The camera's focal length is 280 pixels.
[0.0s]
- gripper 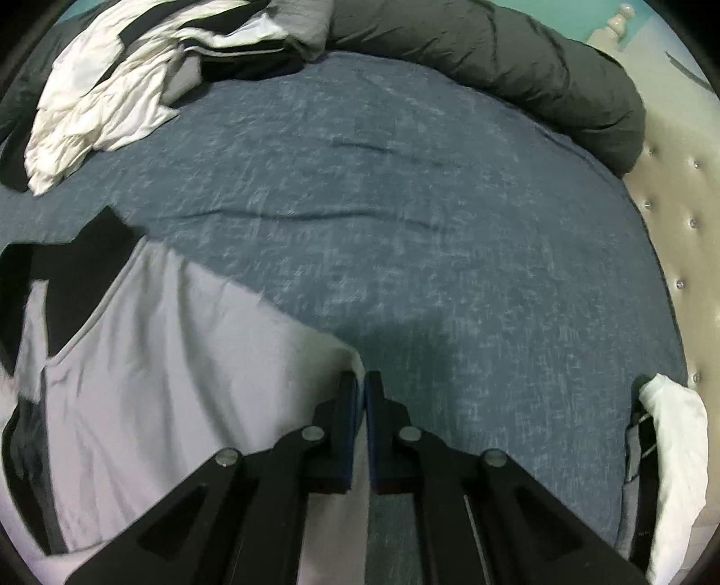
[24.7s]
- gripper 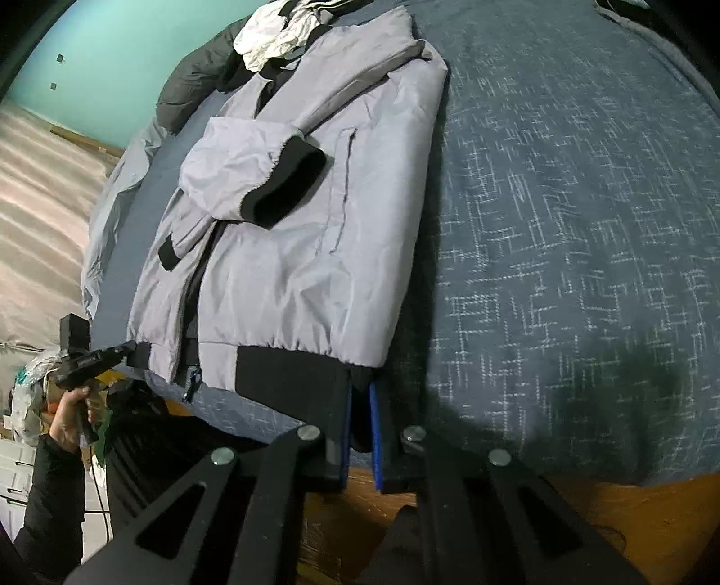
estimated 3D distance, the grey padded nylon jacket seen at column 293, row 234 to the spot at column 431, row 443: 186 mm
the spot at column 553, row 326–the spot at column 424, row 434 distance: 86 mm
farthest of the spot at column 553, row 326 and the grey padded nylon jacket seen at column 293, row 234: the grey padded nylon jacket seen at column 293, row 234
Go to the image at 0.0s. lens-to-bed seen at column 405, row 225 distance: 205 mm
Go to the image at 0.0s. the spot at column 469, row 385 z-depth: 174 mm
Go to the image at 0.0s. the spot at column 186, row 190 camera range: 172 mm
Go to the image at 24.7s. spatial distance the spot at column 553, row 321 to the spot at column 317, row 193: 203 mm
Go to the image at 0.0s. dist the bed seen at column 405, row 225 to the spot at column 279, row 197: 98 mm
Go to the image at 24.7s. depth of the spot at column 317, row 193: 225 mm
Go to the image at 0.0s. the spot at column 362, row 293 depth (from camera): 178 mm
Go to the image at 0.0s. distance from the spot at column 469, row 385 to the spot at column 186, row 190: 256 mm
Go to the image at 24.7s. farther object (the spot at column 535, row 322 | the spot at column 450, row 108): the spot at column 450, row 108
